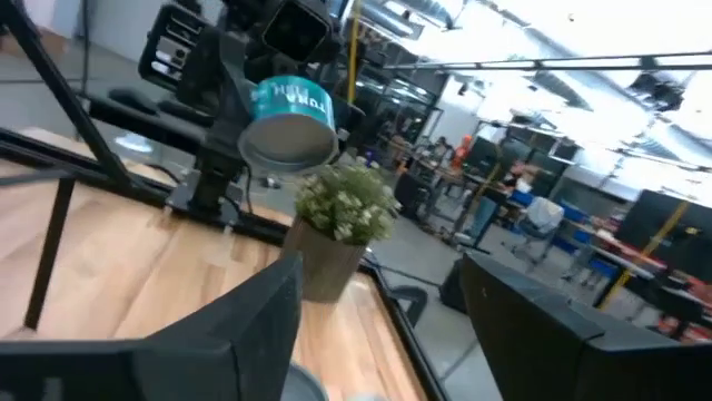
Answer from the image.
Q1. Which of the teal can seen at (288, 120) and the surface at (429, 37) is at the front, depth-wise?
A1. teal can seen at (288, 120)

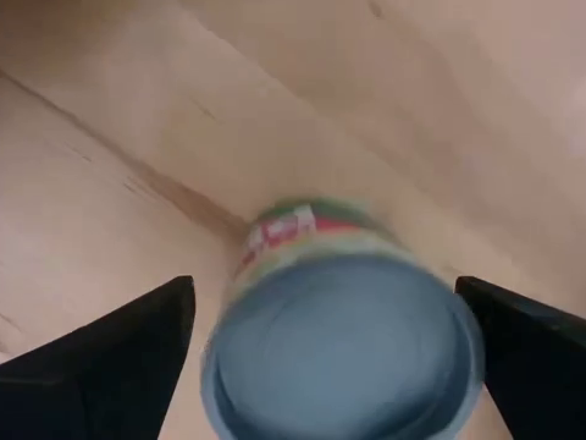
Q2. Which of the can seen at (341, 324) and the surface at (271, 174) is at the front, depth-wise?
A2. can seen at (341, 324)

